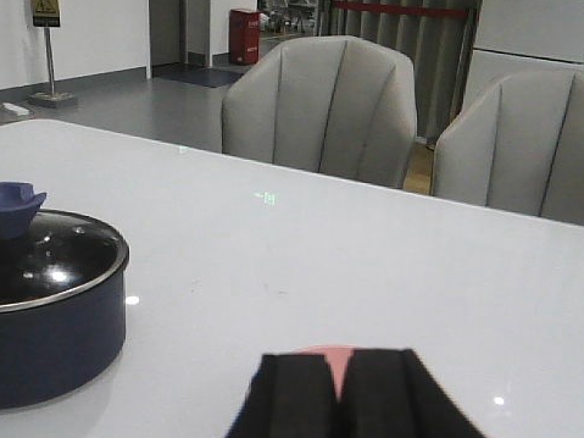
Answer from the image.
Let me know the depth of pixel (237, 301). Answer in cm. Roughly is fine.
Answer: 61
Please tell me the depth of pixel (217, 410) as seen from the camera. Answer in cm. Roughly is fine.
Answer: 46
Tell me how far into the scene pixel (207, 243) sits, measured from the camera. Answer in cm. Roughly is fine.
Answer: 73
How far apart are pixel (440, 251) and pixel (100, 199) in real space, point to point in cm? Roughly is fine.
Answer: 46
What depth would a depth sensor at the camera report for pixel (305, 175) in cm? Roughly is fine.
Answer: 100
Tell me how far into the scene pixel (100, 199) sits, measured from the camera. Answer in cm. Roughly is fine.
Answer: 84
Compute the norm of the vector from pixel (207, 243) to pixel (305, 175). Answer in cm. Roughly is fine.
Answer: 31
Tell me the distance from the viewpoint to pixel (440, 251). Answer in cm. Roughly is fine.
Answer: 76
